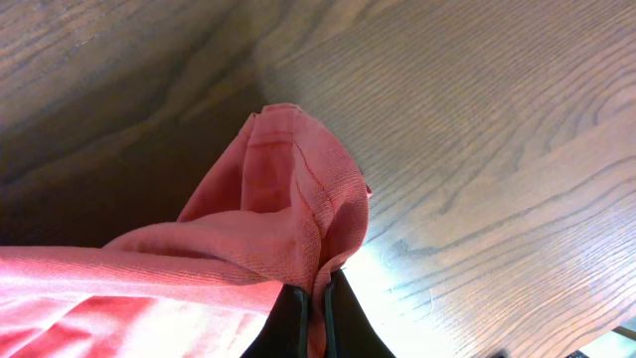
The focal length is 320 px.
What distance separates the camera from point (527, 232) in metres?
0.320

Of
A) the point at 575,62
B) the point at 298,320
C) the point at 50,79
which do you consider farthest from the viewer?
the point at 575,62

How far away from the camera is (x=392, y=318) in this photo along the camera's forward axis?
32.0cm

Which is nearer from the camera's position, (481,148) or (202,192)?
(202,192)

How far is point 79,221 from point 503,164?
1.160 feet

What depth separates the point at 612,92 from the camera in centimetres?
29.1

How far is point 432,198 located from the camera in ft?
0.945

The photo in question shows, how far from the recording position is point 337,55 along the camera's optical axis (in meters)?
0.238

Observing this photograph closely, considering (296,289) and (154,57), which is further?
(154,57)

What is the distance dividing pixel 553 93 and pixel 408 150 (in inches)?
5.51

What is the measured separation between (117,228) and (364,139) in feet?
0.667

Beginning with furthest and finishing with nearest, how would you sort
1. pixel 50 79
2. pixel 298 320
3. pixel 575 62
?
pixel 575 62, pixel 50 79, pixel 298 320

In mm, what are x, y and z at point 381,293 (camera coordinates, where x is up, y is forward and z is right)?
(-111, 308, 63)

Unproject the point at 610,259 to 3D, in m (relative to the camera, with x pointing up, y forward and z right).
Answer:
(-0.090, 0.354, 0.328)

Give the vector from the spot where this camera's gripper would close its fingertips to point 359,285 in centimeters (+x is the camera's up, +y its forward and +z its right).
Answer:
(-6.6, 20.6, 4.1)

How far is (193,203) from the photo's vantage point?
0.233m

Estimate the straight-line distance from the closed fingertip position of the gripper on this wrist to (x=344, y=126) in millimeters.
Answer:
178

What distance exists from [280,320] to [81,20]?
9.29 inches

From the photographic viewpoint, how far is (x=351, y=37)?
23.6 cm

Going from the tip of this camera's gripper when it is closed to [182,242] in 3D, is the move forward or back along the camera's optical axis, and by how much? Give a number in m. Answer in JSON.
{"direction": "forward", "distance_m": 0.086}

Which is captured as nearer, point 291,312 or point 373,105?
point 291,312

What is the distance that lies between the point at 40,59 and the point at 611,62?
1.461 ft

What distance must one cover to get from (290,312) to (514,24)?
29.1 cm

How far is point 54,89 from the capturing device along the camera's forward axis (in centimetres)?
21.1

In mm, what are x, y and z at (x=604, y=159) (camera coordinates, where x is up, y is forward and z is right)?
(18, 312, 283)

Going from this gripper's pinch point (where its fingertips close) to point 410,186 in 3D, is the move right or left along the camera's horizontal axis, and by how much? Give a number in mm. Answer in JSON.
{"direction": "right", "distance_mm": 83}

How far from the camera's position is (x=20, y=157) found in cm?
21.9
